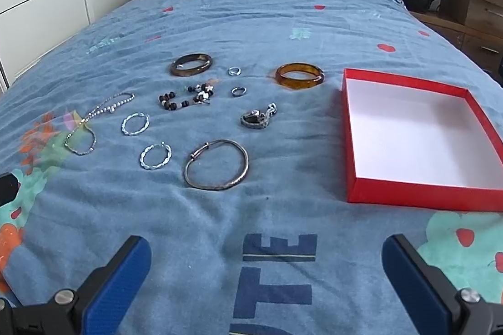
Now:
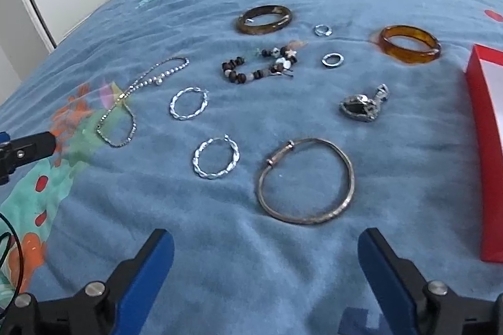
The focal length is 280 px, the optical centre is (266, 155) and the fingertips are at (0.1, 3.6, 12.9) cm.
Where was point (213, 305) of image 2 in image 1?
[157, 242]
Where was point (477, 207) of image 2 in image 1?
[340, 171]
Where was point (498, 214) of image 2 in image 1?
[349, 171]
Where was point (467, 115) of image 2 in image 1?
[335, 117]
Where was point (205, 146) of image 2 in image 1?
[148, 150]
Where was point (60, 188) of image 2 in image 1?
[34, 188]
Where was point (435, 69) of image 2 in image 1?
[315, 91]
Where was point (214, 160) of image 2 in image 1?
[155, 158]
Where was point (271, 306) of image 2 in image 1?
[195, 238]
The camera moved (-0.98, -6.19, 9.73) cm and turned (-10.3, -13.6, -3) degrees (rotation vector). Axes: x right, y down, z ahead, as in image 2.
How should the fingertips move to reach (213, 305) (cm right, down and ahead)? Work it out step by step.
In image 1: (157, 242)
Lens distortion: too large to triangulate
Depth ≈ 15.2 cm
Right of the camera ≈ -3.3 cm
Down from the camera ≈ 9.2 cm
Offset = (right, down, depth) − fingertips = (-3.3, 9.2, 15.2) − (0.1, 3.6, 12.9) = (-3.4, 5.6, 2.3) cm
Between the fingers? no
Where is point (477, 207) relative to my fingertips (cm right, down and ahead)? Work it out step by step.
In image 1: (340, 171)
Lens distortion: too large to triangulate
Depth ≈ 15.1 cm
Right of the camera ≈ 14.7 cm
Down from the camera ≈ 3.6 cm
Offset = (right, down, depth) − fingertips = (14.7, 3.6, 15.1) − (0.1, 3.6, 12.9) = (14.6, 0.0, 2.2) cm
Between the fingers? no
